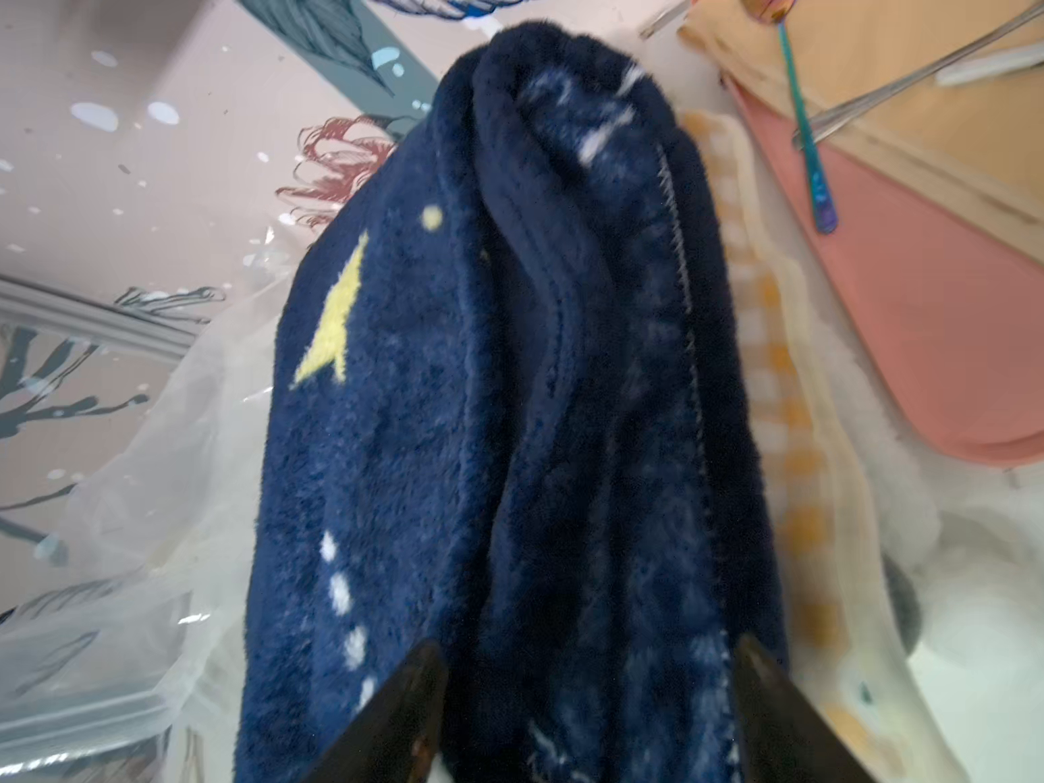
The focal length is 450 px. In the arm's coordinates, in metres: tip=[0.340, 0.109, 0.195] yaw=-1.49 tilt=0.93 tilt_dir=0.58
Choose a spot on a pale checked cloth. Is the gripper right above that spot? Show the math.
Pale checked cloth: at (779, 391)
Where the gripper would land: (629, 644)
Gap right in the picture ≈ 0.031 m
Gap up in the picture ≈ 0.078 m
Picture right, in the arm's axes = (cos(yaw), sin(yaw)) = (cos(-1.49), sin(-1.49)) = (0.081, -0.997)
Picture up, in the arm's axes = (-sin(yaw), cos(yaw)) = (0.997, 0.081)
Move = gap right · picture right + gap up · picture up = 0.031 · (0.081, -0.997) + 0.078 · (0.997, 0.081) = (0.080, -0.025) m
Target = tip + move = (0.340, 0.109) + (0.080, -0.025) = (0.420, 0.084) m
Distance to move = √(0.080² + (-0.025)²) = 0.084 m
Lined up (within 0.02 m)? 0.084 ≥ 0.02, so no
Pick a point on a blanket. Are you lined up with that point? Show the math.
Blanket: at (385, 422)
Where the gripper would land: (629, 644)
Gap right in the picture ≈ -0.101 m
Gap up in the picture ≈ 0.065 m
Picture right, in the arm's axes = (cos(yaw), sin(yaw)) = (cos(-1.49), sin(-1.49)) = (0.081, -0.997)
Picture up, in the arm's axes = (-sin(yaw), cos(yaw)) = (0.997, 0.081)
Move = gap right · picture right + gap up · picture up = -0.101 · (0.081, -0.997) + 0.065 · (0.997, 0.081) = (0.057, 0.106) m
Target = tip + move = (0.340, 0.109) + (0.057, 0.106) = (0.397, 0.215) m
Distance to move = √(0.057² + 0.106²) = 0.120 m
Lined up (within 0.02 m)? 0.120 ≥ 0.02, so no
